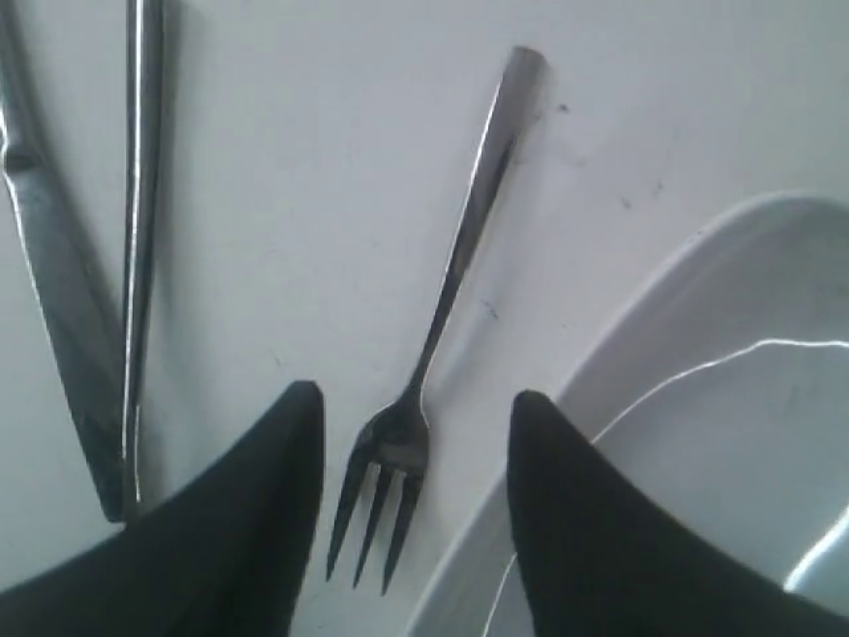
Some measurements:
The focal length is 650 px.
[request] How much more forward travel do the fingers need to be level with the steel fork located at (445, 320)?
A: 4.6 cm
B: 12.6 cm
C: 7.6 cm
[reply] C
[request] The steel fork located at (445, 320) sideways from the fingers: how far?
[reply] right by 0.8 cm
[request] In which lateral direction, left or right, does the large white plate located at (717, 439) sit relative to the gripper?
A: right
B: left
[reply] A
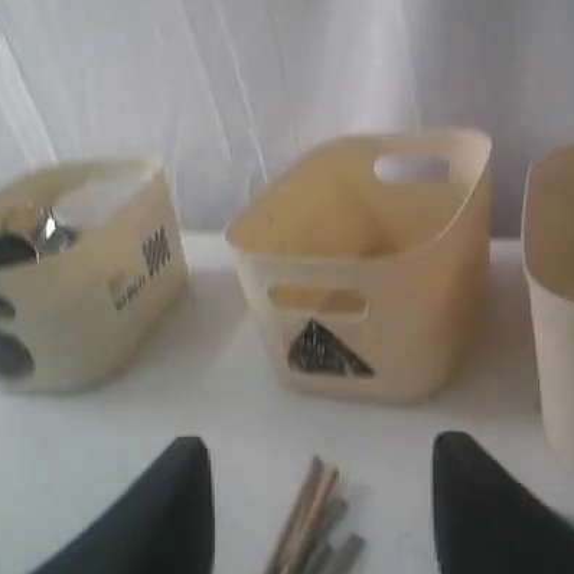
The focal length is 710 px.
[request] How much more forward travel do the fingers need to be level with the pale wooden chopsticks?
A: 25.7 cm
B: 12.1 cm
[reply] A
[request] The pale wooden chopsticks sideways from the fingers: how far?
[reply] left by 0.9 cm
[request] In which lateral direction, left or right, does the dark triangle sit relative to the gripper?
A: left
B: right
[reply] B
